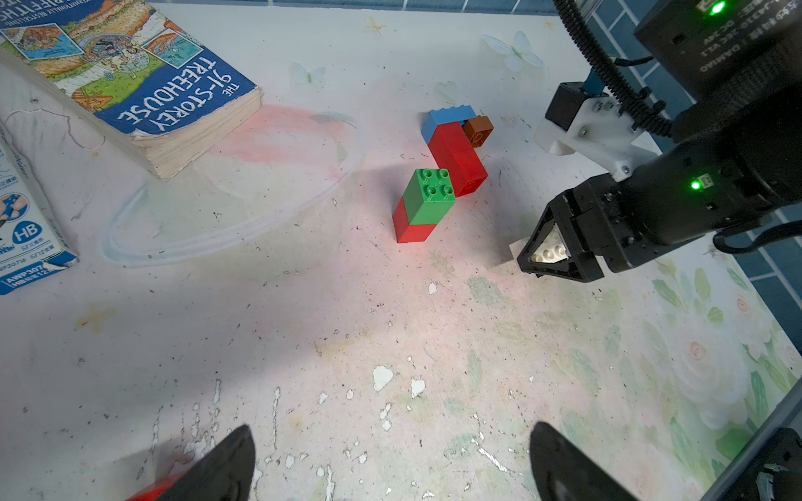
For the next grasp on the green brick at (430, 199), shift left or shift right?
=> From what I can see, right.
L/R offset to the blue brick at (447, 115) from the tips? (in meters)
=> For the blue brick at (447, 115): 0.068 m right.
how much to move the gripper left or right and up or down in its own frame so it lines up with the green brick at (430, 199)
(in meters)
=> Move the gripper 0.033 m right and 0.028 m up.
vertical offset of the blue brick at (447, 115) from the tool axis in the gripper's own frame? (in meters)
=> The TCP, moving up or down in the end effector's frame to center on the blue brick at (447, 115), needs to go 0.088 m up.
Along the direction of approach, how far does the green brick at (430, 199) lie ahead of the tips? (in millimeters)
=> Something like 177 mm.
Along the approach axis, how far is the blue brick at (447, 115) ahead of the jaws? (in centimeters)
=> The blue brick at (447, 115): 32.4 cm.
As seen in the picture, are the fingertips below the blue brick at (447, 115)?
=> Yes.
